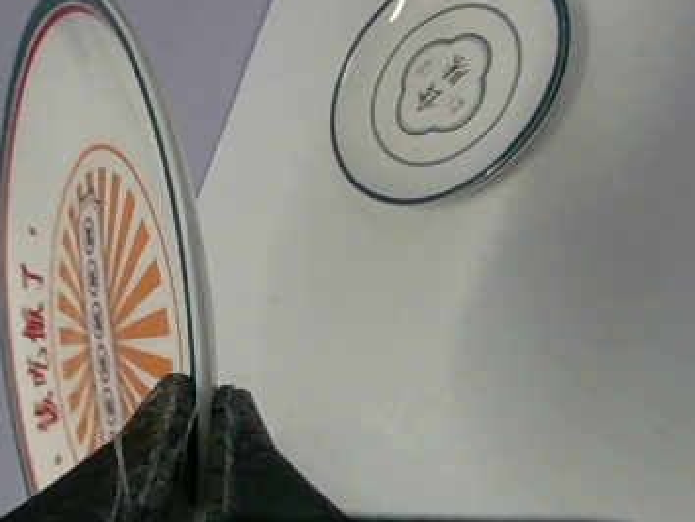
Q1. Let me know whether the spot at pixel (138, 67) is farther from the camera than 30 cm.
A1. No.

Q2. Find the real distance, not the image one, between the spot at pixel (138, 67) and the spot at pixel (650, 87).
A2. About 37.4 cm.

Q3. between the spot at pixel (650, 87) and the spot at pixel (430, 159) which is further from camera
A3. The spot at pixel (430, 159).

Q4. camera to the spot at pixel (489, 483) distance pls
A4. About 46.0 cm.

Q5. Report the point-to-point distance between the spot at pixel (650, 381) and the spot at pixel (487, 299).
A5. About 10.9 cm.

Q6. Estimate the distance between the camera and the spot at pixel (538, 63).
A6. About 51.5 cm.

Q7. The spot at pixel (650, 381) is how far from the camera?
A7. About 42.3 cm.

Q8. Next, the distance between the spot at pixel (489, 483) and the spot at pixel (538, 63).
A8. About 26.2 cm.

